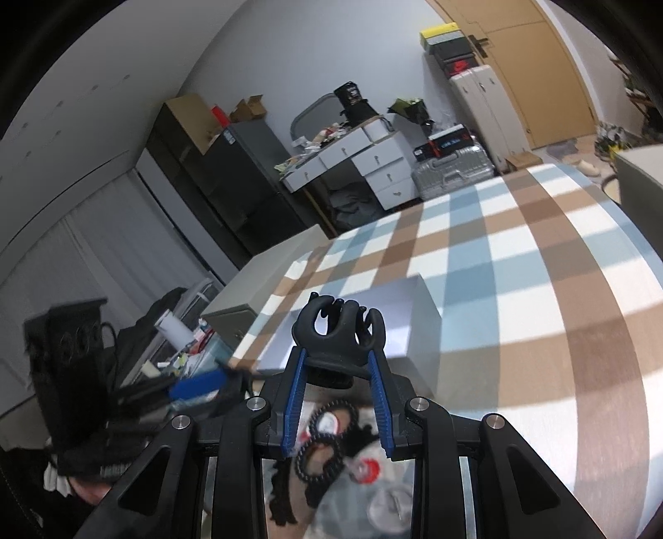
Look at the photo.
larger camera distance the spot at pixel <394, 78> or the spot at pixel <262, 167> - The spot at pixel <262, 167>
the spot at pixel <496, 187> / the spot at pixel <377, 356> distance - 470 millimeters
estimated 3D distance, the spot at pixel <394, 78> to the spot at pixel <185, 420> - 2199 millimeters
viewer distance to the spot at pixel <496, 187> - 402 millimeters
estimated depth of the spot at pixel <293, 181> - 1898 millimeters
